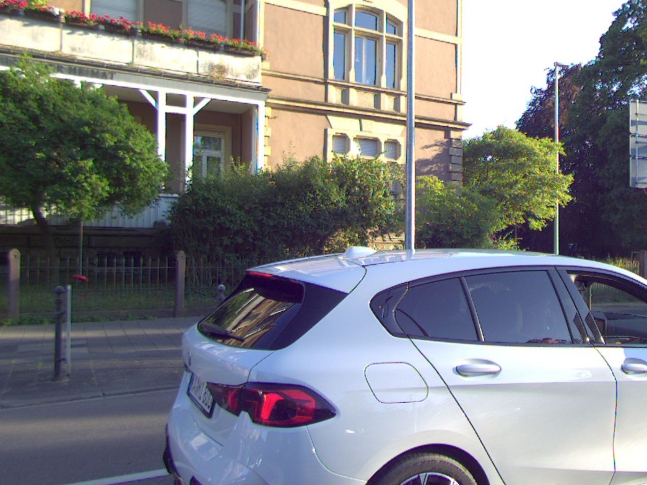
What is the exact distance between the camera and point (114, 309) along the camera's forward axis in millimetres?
12943

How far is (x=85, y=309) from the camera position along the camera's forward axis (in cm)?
1277

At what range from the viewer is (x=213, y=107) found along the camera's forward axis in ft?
64.5

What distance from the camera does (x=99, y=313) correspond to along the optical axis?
1286 centimetres

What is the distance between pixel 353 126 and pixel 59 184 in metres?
9.86

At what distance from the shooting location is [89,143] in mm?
12873

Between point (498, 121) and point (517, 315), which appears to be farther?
point (498, 121)

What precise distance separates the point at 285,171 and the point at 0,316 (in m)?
6.32

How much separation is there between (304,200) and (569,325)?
11114 millimetres

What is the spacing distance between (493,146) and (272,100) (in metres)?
8.16

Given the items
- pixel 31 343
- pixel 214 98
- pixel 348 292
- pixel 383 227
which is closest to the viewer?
pixel 348 292

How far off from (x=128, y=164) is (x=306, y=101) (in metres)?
7.79

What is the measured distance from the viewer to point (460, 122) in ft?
69.3

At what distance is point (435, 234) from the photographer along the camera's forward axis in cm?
1544

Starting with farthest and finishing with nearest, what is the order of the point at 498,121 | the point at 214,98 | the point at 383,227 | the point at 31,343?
the point at 498,121
the point at 383,227
the point at 214,98
the point at 31,343

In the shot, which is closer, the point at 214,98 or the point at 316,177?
the point at 316,177

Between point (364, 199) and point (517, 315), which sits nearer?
point (517, 315)

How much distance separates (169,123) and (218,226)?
5.48 m

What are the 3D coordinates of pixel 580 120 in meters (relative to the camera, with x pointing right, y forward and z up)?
(22.07, 49.61, 10.16)

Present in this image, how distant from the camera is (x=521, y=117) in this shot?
206 ft

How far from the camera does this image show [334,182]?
1610 cm

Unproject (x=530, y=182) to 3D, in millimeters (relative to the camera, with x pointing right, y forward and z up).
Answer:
(7450, 21136, 2091)

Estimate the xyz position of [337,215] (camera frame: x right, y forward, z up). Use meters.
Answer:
(0.41, 15.67, 0.66)
